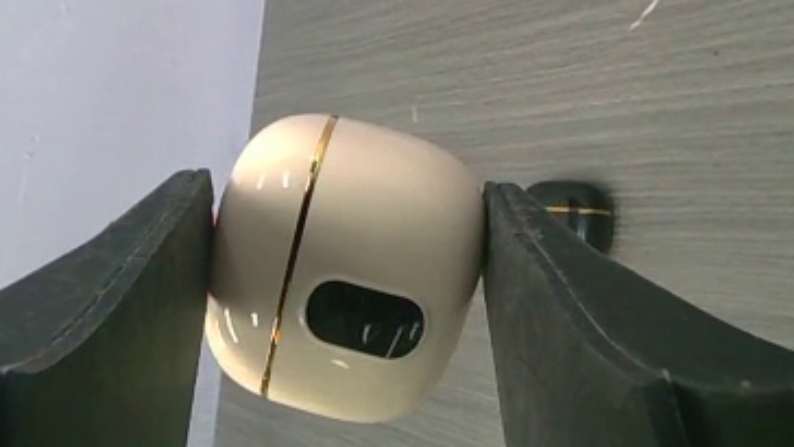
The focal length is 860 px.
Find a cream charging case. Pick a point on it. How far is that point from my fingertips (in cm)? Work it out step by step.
Where the fingertips would meet: pixel (345, 207), depth ~ 14.9 cm
Cream charging case: pixel (350, 223), depth ~ 13.1 cm
Ahead = object depth - fingertip depth = 13.1 - 14.9 = -1.8 cm
Right of the fingertips ~ 0.1 cm
Down from the fingertips ~ 0.0 cm
Straight-line distance = sqrt(ahead**2 + right**2 + down**2) = sqrt((-1.8)**2 + 0.1**2 + 0.0**2) = 1.8 cm
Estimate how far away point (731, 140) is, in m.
0.36
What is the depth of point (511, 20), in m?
0.50
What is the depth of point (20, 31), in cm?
72.4
